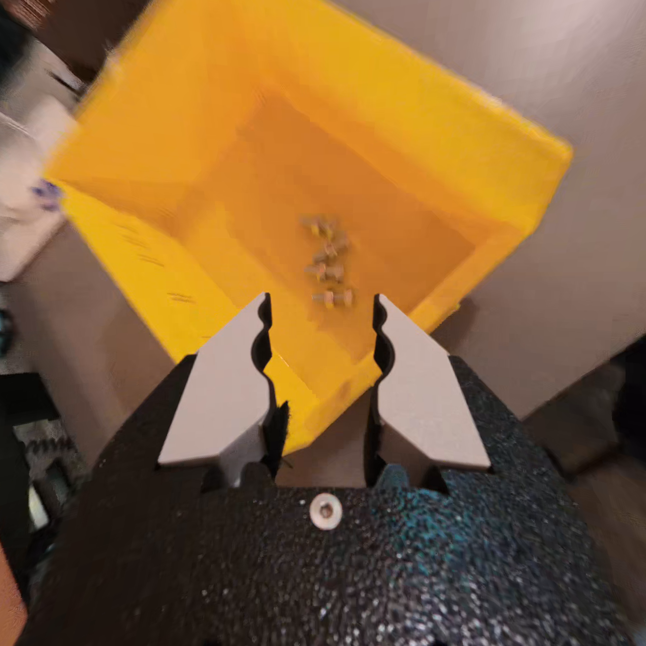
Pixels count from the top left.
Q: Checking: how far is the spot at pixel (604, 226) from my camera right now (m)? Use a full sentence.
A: The estimated depth of the spot at pixel (604, 226) from the camera is 0.199 metres.
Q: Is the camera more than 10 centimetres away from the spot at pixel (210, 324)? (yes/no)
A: yes
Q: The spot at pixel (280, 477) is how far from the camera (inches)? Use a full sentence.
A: The distance between the lens and the spot at pixel (280, 477) is 9.9 inches.
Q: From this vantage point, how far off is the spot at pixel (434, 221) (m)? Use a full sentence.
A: The camera sees the spot at pixel (434, 221) at a depth of 0.228 metres.
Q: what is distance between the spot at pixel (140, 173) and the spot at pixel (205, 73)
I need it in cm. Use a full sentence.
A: The straight-line distance between the spot at pixel (140, 173) and the spot at pixel (205, 73) is 10.3 centimetres.
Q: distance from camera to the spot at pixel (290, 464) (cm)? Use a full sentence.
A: Looking through the camera, the spot at pixel (290, 464) is about 25.1 centimetres away.
